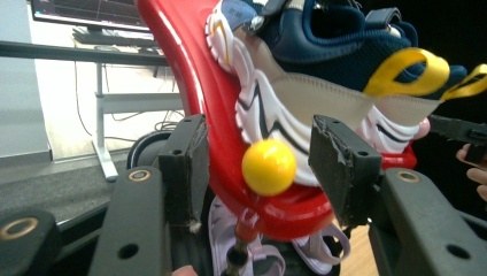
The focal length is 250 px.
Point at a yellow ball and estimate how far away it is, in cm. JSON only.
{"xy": [269, 160], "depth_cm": 13.4}
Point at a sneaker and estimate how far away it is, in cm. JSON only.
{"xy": [311, 54], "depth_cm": 14.2}
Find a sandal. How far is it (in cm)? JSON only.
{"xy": [222, 220], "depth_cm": 31.9}
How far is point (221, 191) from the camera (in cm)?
15.5
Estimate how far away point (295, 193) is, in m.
0.16
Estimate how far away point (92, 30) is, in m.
1.35
